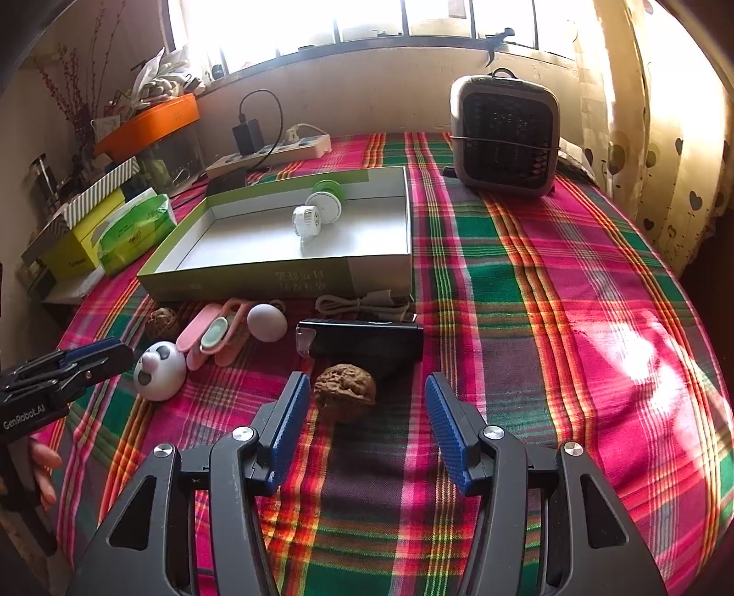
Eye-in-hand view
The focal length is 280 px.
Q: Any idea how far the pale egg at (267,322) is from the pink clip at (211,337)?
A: Around 0.038 m.
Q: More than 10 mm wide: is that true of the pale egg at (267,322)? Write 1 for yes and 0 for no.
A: 1
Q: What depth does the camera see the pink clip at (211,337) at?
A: Around 0.155 m.
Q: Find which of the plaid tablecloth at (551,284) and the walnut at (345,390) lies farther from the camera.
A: The plaid tablecloth.
